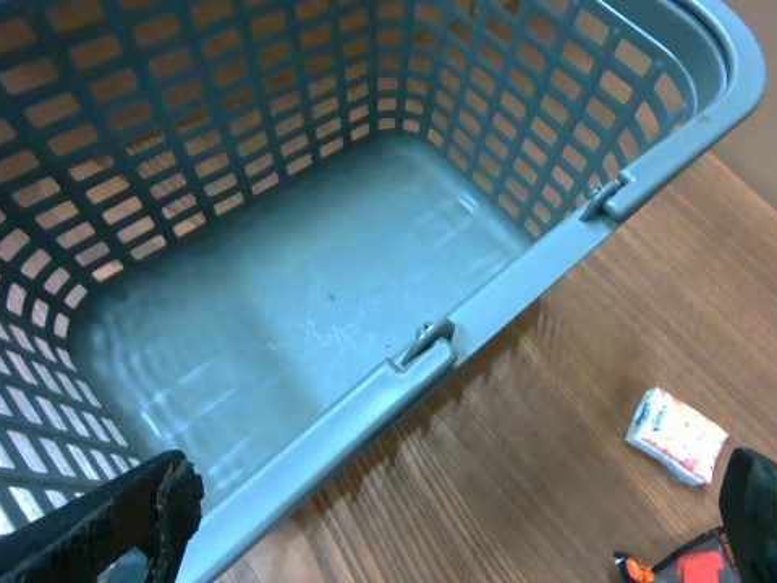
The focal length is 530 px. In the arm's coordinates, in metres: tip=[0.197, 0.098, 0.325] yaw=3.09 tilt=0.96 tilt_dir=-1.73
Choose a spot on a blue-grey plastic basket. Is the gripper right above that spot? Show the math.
Blue-grey plastic basket: pixel (274, 185)
Going straight down, the gripper lands at: (385, 552)
Gap right in the picture ≈ -0.124 m
Gap up in the picture ≈ 0.293 m
Picture right, in the arm's axes = (cos(yaw), sin(yaw)) = (cos(3.09), sin(3.09)) = (-0.999, 0.052)
Picture up, in the arm's axes = (-sin(yaw), cos(yaw)) = (-0.052, -0.999)
Move = gap right · picture right + gap up · picture up = -0.124 · (-0.999, 0.052) + 0.293 · (-0.052, -0.999) = (0.109, -0.299) m
Target = tip + move = (0.197, 0.098) + (0.109, -0.299) = (0.306, -0.201) m
Length of the move = √(0.109² + (-0.299)²) = 0.318 m
Lined up (within 0.02 m)? 0.318 ≥ 0.02, so no
